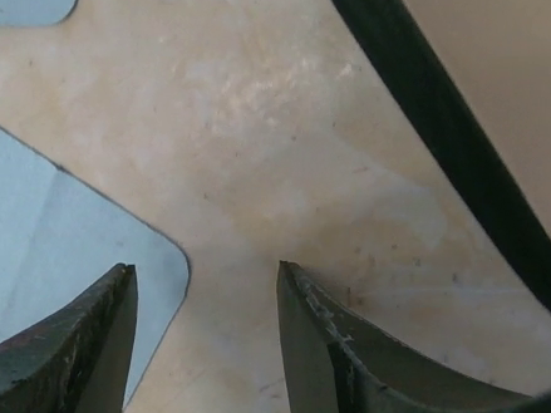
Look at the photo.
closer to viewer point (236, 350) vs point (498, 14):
point (498, 14)
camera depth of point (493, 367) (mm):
143
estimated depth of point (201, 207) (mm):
156
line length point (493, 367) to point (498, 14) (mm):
86
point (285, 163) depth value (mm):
147
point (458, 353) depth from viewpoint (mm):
145
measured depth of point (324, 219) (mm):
147
